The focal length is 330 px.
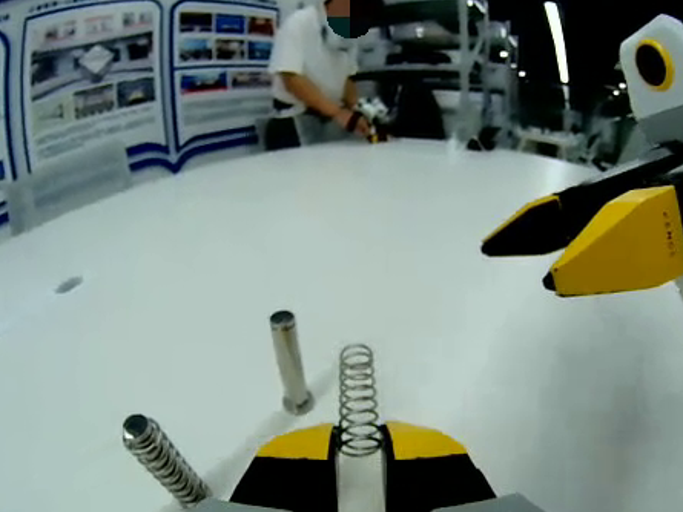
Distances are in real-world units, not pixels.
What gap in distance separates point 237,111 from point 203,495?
99.45 inches

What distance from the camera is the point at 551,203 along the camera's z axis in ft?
0.433

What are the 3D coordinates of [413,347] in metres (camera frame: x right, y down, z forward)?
(0.046, 0.059, 0.201)

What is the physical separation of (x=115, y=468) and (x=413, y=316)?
8.66 inches

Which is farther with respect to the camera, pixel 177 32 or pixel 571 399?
pixel 177 32

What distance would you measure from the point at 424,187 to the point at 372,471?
1.785ft

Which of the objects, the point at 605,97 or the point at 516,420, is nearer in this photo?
the point at 516,420

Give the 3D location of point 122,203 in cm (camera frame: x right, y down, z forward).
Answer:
(-52.9, -13.4, 64.9)

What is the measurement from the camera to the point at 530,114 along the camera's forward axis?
421.8cm

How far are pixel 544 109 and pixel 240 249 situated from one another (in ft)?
18.023

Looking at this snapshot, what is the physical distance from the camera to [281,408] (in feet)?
0.525

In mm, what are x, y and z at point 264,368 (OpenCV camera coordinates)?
(-48, 69, 188)

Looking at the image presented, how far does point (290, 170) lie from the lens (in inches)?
31.08

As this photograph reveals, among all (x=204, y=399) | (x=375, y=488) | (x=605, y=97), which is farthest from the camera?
(x=605, y=97)

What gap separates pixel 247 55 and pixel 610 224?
265.2 centimetres

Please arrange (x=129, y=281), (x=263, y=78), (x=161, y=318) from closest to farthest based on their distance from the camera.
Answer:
(x=161, y=318), (x=129, y=281), (x=263, y=78)

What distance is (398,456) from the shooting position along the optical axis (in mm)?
78

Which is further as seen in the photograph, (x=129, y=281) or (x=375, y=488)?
(x=129, y=281)

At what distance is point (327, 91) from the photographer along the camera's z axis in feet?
4.406

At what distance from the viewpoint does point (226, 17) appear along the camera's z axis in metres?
1.813

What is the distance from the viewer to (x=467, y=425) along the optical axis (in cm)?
14.2

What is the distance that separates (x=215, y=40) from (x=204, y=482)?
2.533 m

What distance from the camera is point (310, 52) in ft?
3.929
